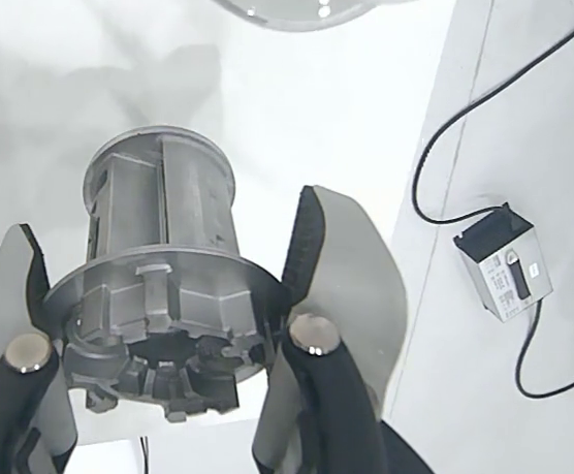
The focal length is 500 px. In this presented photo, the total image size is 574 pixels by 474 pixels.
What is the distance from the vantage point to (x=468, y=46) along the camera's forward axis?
902mm

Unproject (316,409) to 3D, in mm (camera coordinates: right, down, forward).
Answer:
(4, 25, 76)

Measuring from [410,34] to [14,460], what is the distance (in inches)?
7.14

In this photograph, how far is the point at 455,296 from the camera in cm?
126.7

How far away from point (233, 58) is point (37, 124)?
0.071m

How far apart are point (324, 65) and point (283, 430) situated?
0.135m

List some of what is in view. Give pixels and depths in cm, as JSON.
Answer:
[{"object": "grey ribbed metal cylinder", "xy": [159, 195], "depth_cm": 11.7}]

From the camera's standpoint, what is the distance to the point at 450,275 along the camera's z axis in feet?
4.010

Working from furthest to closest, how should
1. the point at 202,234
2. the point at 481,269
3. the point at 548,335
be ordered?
the point at 548,335
the point at 481,269
the point at 202,234

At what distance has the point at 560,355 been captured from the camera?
1.554m

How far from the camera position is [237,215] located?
208 millimetres

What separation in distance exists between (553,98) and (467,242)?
1.065 feet

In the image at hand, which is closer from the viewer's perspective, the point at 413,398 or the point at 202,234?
the point at 202,234

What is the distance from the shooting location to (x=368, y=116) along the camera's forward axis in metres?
0.203

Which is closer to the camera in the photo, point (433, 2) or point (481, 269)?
point (433, 2)

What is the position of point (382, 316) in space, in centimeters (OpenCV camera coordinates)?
(1.7, 1.5, 9.6)

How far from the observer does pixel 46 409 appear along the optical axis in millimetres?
77

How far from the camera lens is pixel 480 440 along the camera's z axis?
1675 millimetres
